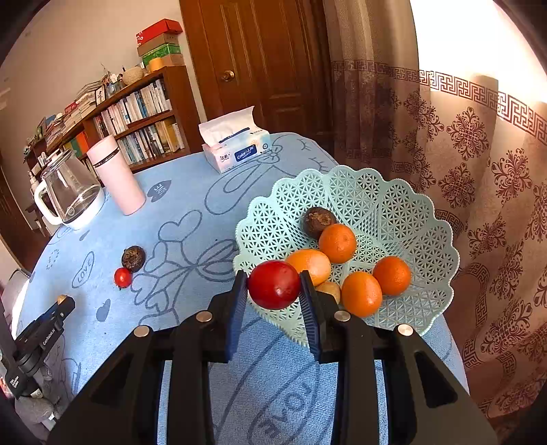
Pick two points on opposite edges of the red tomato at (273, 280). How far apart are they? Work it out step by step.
True size ≈ 2.8 cm
Endpoints: (273, 260), (273, 310)
Apparent size = 310 - 260 = 50 px
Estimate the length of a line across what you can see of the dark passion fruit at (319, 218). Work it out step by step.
True size ≈ 3.8 cm
Endpoints: (304, 232), (328, 210)
Apparent size = √((328 - 304)² + (232 - 210)²) = 33 px
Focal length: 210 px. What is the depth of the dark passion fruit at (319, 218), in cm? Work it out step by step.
Depth = focal length × true size / apparent size = 210 × 3.8 / 33 = 24.2 cm
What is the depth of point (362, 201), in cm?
24.4
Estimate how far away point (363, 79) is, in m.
0.596
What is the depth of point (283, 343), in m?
0.163
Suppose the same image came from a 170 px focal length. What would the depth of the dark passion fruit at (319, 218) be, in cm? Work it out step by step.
Depth = focal length × true size / apparent size = 170 × 3.8 / 33 = 19.6 cm
